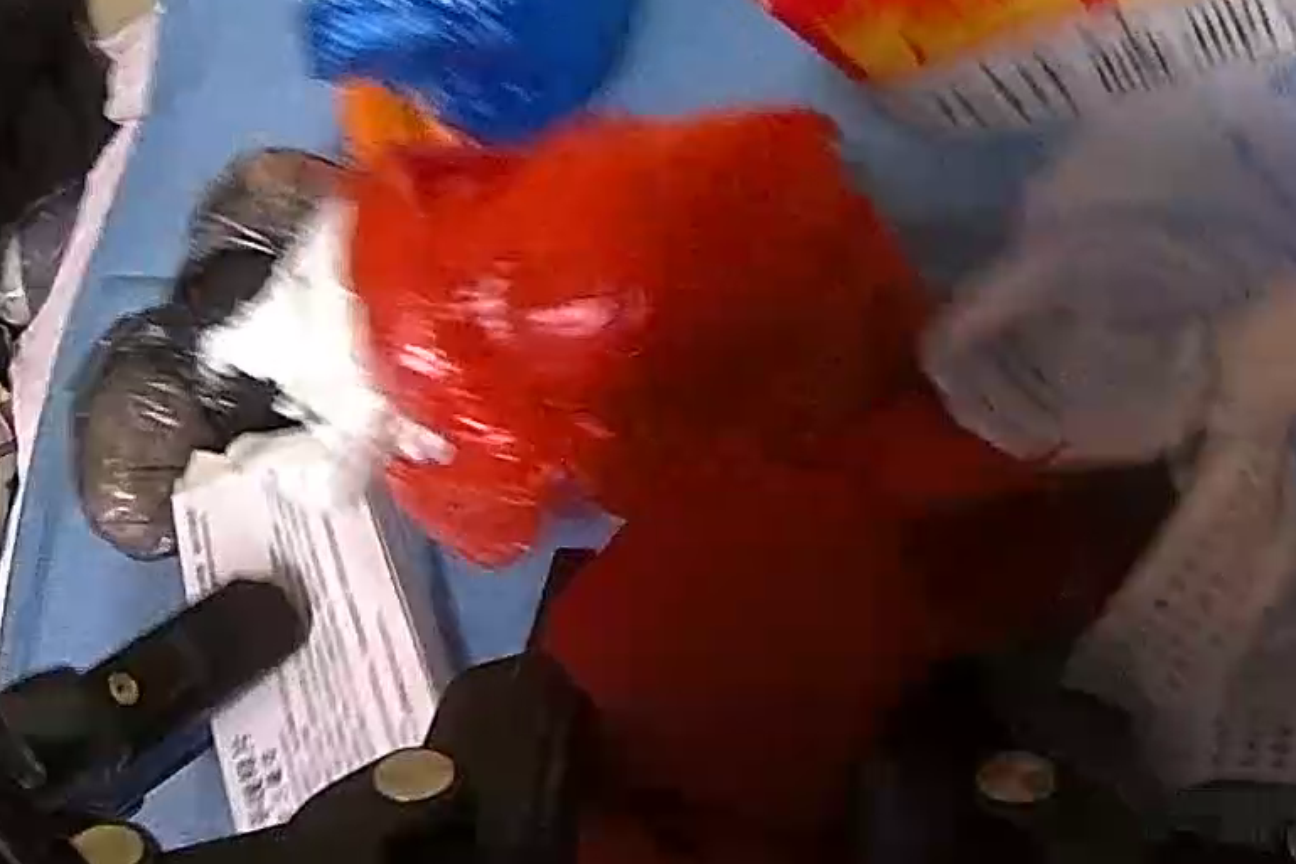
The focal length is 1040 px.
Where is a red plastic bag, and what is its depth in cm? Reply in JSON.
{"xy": [602, 307], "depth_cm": 12.0}
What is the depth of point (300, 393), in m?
0.193
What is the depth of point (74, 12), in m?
0.629
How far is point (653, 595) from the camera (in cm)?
9.8
